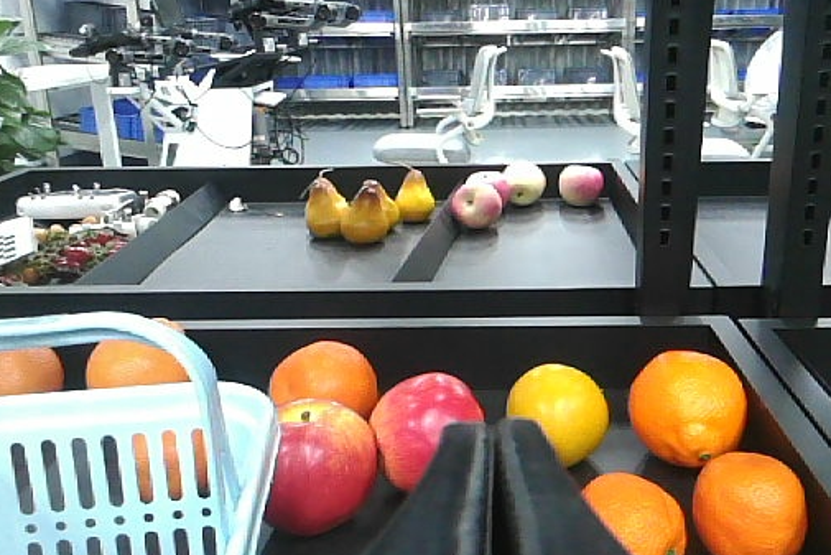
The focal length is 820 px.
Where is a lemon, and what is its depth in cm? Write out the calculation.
Location: (552, 394)
Endpoints: (525, 374), (599, 441)
Apparent size = sqrt((599 - 525)^2 + (441 - 374)^2) = 100 px
Actual size ≈ 7.9 cm
Depth = focal length * actual size / apparent size = 820 * 7.9 / 100 = 64.8 cm
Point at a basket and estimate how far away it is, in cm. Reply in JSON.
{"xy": [91, 554], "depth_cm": 49.4}
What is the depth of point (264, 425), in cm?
43.2
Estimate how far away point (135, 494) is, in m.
0.478
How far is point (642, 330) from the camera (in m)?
0.789
